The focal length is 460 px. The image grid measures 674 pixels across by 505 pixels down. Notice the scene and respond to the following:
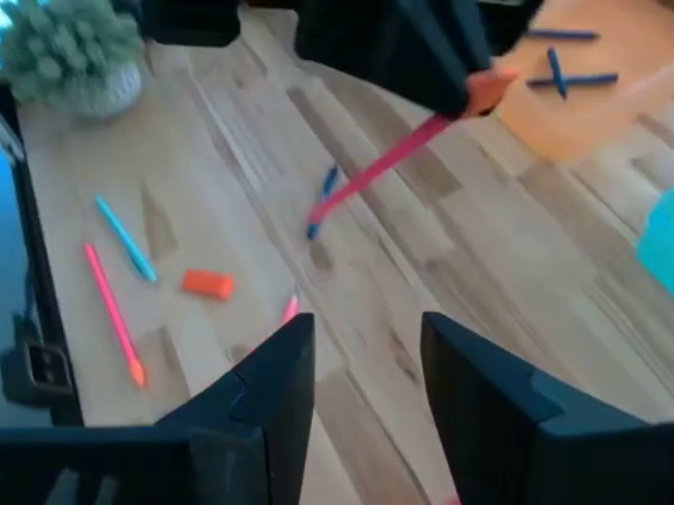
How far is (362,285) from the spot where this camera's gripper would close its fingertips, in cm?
30.1

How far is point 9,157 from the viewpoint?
0.565 meters

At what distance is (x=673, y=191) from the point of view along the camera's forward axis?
33.1 cm

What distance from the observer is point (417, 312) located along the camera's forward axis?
1.282 feet

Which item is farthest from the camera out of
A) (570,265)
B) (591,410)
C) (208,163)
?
(208,163)

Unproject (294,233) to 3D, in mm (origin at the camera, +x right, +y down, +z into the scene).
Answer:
(-42, -19, 448)

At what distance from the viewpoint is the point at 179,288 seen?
1.439 ft

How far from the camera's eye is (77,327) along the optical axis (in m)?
0.436

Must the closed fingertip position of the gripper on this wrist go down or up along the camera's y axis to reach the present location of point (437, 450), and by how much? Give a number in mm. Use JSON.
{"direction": "down", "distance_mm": 128}

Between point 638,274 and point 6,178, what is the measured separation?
0.690 m

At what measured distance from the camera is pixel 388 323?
39.0 cm

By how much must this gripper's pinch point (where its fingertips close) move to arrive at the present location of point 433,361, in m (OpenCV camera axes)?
(0.011, 0.004, -0.013)

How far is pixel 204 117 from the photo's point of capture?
548 millimetres

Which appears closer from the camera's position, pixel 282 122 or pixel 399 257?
pixel 399 257

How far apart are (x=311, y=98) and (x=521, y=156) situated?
0.243 metres

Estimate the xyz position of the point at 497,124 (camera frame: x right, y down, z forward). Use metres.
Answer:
(0.167, -0.133, 0.474)

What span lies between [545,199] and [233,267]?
0.984 ft

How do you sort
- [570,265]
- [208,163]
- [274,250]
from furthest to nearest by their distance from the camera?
[208,163] > [274,250] > [570,265]

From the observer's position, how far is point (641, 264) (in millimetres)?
380

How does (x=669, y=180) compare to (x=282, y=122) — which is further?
(x=282, y=122)

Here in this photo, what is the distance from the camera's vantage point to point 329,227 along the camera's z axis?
1.460ft

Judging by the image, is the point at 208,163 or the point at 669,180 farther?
the point at 208,163

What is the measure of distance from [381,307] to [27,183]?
0.460 metres

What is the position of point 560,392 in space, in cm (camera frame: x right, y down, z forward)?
(3.3, 2.1, 6.8)

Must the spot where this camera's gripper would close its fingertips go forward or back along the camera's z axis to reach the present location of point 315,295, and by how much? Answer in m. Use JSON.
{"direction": "forward", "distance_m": 0.304}

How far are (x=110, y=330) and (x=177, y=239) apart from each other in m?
0.109

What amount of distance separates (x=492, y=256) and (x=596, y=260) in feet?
0.278
